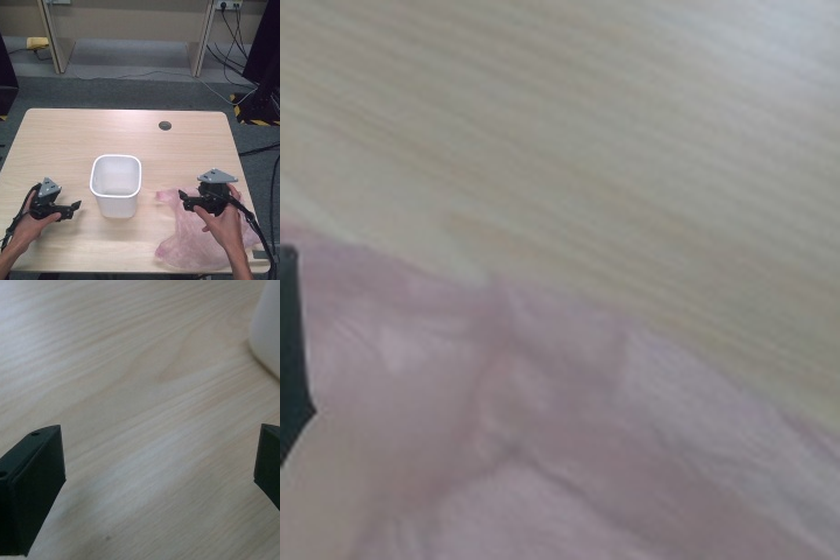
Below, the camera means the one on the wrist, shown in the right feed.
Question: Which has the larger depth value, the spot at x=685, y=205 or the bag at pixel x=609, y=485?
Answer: My answer is the spot at x=685, y=205.

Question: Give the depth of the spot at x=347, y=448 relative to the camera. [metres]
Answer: The spot at x=347, y=448 sits about 0.197 m away.

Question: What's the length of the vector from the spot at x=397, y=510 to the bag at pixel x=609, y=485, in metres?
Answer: Approximately 0.051 m.

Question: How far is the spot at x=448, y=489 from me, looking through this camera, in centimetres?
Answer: About 19.4 cm from the camera.

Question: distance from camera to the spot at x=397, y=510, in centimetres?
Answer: Around 19.0 cm.

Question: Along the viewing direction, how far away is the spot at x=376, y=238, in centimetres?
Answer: It's 22.8 cm away.

